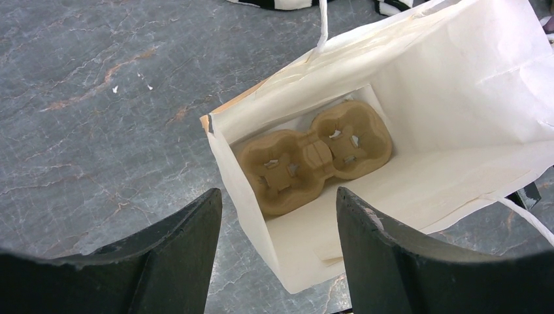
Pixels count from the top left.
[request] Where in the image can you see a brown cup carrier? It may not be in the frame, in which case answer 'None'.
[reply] (x=314, y=154)
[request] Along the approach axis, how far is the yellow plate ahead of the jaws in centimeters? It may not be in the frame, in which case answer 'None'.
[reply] None
